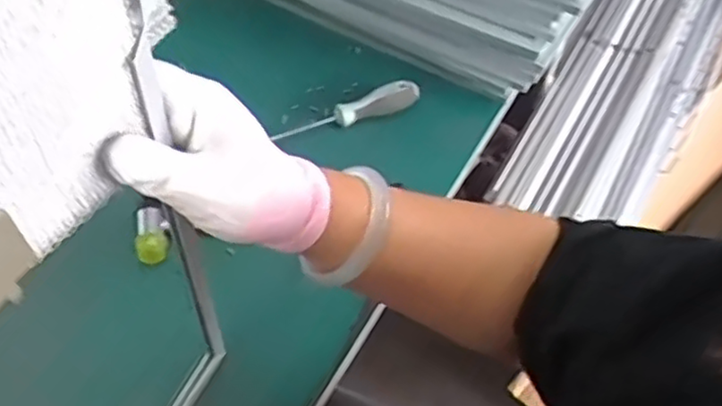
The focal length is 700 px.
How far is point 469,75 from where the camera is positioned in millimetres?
726

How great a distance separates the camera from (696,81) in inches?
42.51

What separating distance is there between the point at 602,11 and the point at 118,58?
0.913m

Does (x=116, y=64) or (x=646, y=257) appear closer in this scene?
(x=116, y=64)

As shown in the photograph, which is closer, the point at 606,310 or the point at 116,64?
the point at 116,64

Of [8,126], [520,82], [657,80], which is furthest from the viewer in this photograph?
[657,80]

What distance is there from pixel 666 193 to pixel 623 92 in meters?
0.315

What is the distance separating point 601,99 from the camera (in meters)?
1.134

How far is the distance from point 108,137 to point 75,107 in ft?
0.069

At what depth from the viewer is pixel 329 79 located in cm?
83.9

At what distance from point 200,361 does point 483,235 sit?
251mm

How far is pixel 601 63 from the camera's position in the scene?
1.031 meters

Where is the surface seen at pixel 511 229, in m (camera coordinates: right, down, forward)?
(0.094, 0.017, 0.448)

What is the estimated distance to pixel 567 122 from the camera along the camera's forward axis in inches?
46.64

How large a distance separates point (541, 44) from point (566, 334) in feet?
1.164

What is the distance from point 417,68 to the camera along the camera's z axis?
0.758 metres

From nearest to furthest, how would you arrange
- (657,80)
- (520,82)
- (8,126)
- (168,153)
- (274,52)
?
(8,126), (168,153), (520,82), (274,52), (657,80)

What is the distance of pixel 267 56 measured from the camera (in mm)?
830

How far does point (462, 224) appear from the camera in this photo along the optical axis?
43.6 centimetres

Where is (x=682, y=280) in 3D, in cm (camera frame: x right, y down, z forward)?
(14.7, 3.6, 33.4)

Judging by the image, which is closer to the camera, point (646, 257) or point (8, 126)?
point (8, 126)

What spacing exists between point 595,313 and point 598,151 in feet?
3.126

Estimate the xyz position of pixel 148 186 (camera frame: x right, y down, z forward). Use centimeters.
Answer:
(-9.7, -0.7, 31.2)
